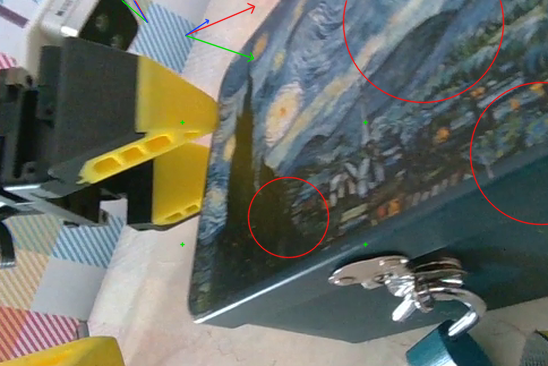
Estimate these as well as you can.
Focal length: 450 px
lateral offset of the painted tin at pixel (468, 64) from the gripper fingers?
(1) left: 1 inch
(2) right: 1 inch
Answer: 2
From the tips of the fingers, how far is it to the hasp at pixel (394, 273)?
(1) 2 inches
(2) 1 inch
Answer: 2
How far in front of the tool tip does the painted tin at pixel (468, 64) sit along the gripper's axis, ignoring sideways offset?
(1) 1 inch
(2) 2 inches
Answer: 1
